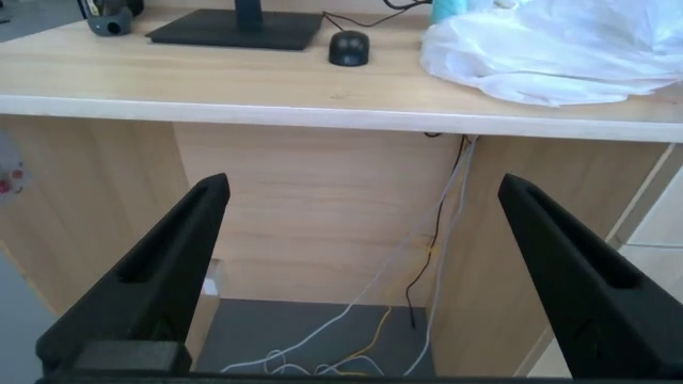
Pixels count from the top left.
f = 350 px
[request] From the camera, how far is the spot at pixel <358, 350> (metres)?
[reply] 1.120
[request] Give me the direct distance from the spot at pixel <492, 72> to the spot at pixel <209, 346>. (Unit: metres)
[reply] 1.168
[request] closer to camera: the spot at pixel <209, 346> or the spot at pixel <539, 347>?
[reply] spot at pixel <539, 347>
[request] Is the spot at pixel <492, 72> farther from the camera than the spot at pixel <35, 320>?
[reply] no
[request] Is the spot at pixel <377, 95> nearer the camera than the spot at pixel <197, 157>, or is it the reverse?
[reply] spot at pixel <377, 95>
